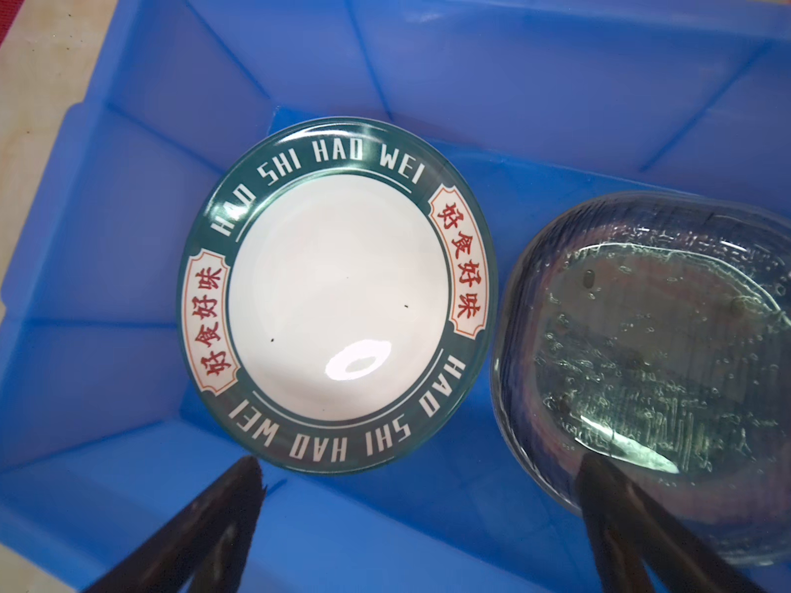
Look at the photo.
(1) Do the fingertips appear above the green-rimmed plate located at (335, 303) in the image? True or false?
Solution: false
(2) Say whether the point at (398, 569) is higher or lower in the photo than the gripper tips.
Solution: lower
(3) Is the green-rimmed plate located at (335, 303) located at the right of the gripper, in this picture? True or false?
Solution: false
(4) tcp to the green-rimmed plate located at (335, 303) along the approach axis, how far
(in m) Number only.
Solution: 0.107
